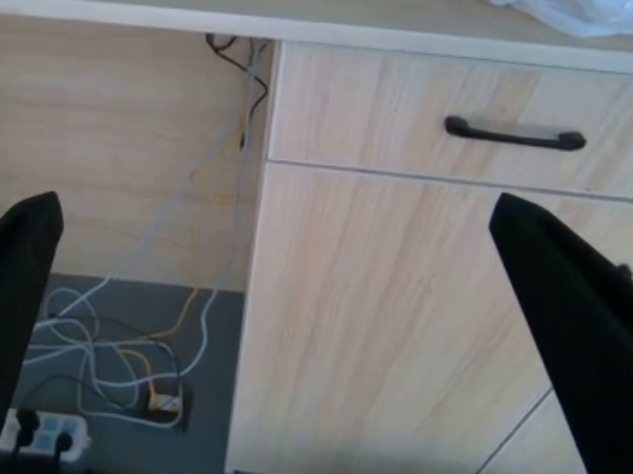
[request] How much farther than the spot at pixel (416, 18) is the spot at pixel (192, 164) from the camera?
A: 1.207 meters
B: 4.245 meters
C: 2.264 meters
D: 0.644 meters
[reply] D
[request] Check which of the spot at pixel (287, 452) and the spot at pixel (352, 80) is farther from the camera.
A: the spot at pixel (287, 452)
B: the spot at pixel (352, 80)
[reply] A
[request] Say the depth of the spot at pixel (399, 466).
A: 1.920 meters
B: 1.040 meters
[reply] B
